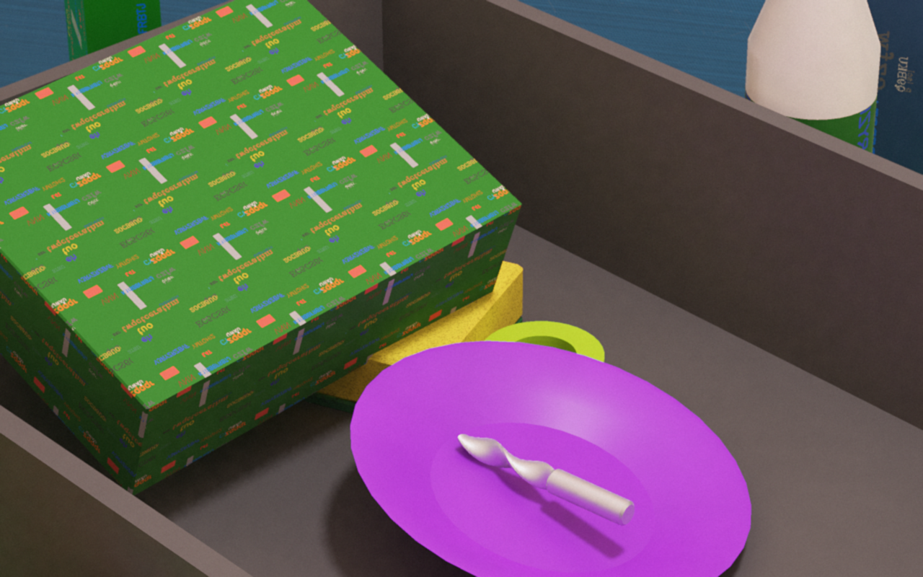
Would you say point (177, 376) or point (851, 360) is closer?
point (177, 376)

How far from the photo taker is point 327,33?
1.241 m

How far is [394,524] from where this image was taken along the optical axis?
1.142m

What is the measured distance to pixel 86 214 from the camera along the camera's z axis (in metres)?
1.139

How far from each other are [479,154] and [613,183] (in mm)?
95

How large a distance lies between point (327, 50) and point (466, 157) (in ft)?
0.280

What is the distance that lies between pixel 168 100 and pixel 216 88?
2.4 centimetres

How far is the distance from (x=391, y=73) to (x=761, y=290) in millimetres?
254

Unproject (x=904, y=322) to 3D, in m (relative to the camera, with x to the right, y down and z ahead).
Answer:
(0.194, 0.015, 1.185)

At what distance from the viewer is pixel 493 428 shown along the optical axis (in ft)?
3.815

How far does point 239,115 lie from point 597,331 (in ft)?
0.672

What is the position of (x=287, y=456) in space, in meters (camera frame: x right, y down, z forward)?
(-0.076, 0.074, 1.186)

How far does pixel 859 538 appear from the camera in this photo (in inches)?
44.56

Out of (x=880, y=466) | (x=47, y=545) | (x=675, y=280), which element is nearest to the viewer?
(x=47, y=545)

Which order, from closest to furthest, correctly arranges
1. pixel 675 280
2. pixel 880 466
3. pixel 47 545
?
1. pixel 47 545
2. pixel 880 466
3. pixel 675 280

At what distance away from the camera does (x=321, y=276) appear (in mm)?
1143

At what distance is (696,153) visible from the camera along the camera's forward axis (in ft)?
4.078

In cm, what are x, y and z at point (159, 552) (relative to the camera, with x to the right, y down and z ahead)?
(-10.5, 9.2, 93.8)

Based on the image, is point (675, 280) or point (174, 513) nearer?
point (174, 513)

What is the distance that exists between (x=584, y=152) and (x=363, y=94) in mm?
133

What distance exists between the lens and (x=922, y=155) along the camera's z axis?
131.9 centimetres

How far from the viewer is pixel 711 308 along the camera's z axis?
1275 millimetres

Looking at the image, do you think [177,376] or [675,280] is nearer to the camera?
[177,376]
